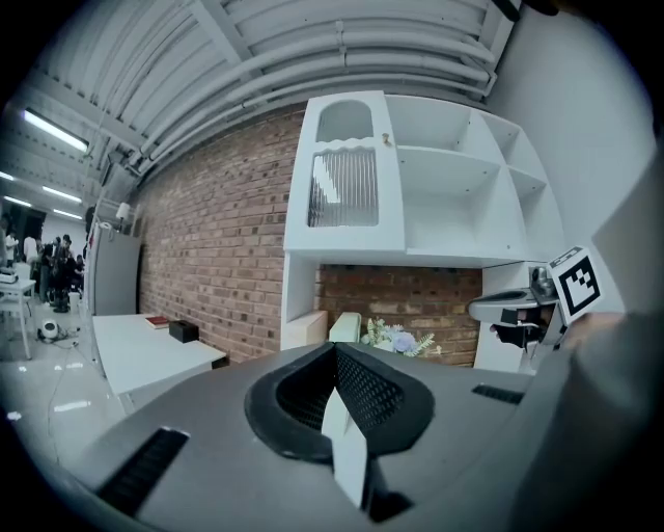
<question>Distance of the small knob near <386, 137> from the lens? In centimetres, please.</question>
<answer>About 35.7 cm</answer>
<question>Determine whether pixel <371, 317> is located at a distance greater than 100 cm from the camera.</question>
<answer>No</answer>
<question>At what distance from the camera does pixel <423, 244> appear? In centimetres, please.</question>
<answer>About 56.7 cm</answer>
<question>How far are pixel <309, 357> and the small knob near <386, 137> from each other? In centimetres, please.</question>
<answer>About 51.9 cm</answer>
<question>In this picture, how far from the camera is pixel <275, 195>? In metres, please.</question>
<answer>About 0.796 m</answer>
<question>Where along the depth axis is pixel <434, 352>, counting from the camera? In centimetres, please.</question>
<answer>About 56.4 cm</answer>
